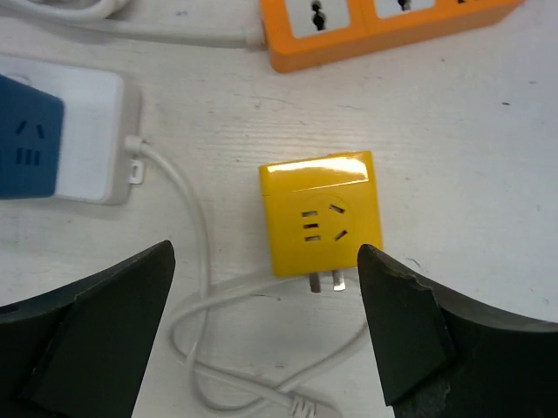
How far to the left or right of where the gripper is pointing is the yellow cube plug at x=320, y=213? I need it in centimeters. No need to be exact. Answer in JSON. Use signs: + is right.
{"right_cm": 3}
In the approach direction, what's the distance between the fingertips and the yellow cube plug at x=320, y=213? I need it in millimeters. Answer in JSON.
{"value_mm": 28}
